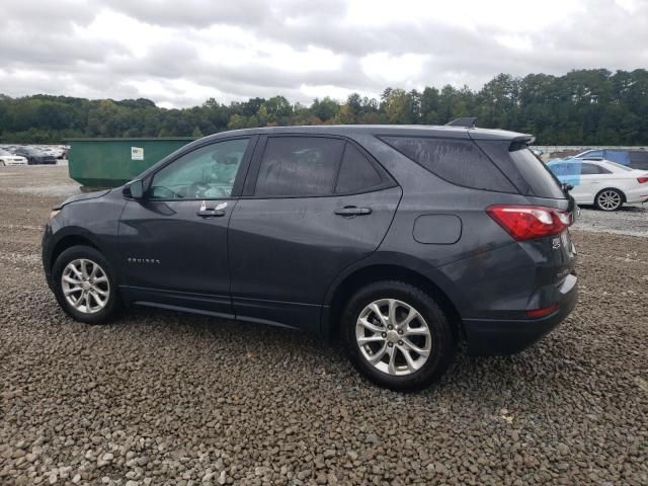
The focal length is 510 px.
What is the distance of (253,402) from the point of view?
10.6 feet

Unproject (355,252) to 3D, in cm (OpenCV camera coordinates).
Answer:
(20, 6, 326)

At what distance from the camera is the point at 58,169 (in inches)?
1256

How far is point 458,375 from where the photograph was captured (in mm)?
3586

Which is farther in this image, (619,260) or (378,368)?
(619,260)

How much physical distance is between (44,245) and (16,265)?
2582mm

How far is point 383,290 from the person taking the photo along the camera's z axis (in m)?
3.23

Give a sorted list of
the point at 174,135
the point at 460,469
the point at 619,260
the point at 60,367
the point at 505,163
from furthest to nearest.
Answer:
the point at 174,135
the point at 619,260
the point at 60,367
the point at 505,163
the point at 460,469

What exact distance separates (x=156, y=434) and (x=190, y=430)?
0.19 m

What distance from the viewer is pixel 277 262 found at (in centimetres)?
354

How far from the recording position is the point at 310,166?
142 inches

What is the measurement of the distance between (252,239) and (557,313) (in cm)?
204

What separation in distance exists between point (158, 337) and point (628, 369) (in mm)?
3597

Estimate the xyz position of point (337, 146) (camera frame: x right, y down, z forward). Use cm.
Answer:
(9, -67, 355)

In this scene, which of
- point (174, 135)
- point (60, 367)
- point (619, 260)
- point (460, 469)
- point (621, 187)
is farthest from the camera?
point (174, 135)

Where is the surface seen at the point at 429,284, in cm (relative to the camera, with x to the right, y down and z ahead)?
(66, 26, 320)

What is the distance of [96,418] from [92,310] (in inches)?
63.7

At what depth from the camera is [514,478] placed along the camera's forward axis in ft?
8.30

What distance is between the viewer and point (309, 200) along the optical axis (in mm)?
3492

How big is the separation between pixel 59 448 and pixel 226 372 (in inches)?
45.8

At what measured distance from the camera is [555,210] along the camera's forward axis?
3.04m

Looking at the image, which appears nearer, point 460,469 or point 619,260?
point 460,469

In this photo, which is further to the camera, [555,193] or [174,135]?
[174,135]
